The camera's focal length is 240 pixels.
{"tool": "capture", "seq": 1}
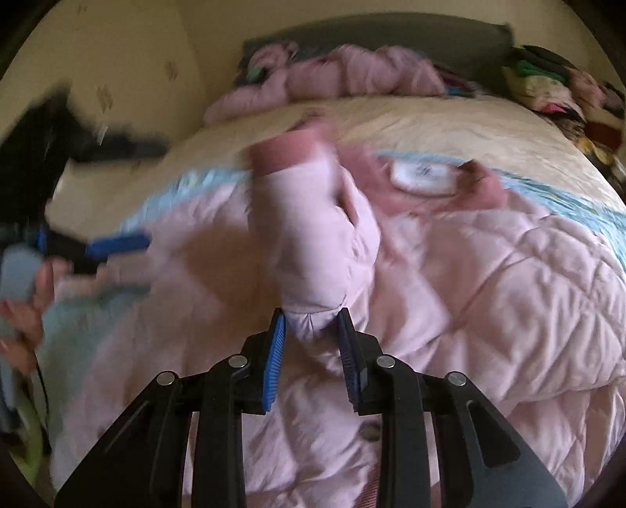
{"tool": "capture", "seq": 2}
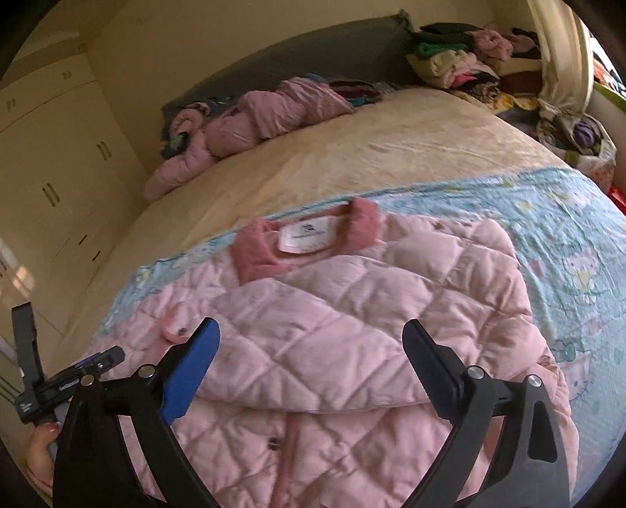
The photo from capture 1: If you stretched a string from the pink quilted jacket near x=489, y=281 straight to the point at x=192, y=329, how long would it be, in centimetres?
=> Just about 25.9 centimetres.
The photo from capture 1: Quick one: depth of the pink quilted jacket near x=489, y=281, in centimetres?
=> Its depth is about 15.9 centimetres.
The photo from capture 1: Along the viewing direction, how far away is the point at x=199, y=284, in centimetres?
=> Approximately 22.5 centimetres.
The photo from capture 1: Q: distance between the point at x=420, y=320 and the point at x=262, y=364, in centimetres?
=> Looks like 11.4 centimetres.
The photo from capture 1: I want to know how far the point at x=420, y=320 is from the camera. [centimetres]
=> I'd estimate 14.6 centimetres.
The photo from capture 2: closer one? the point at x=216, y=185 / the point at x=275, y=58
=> That's the point at x=216, y=185.
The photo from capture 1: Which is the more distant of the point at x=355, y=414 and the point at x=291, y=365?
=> The point at x=291, y=365.
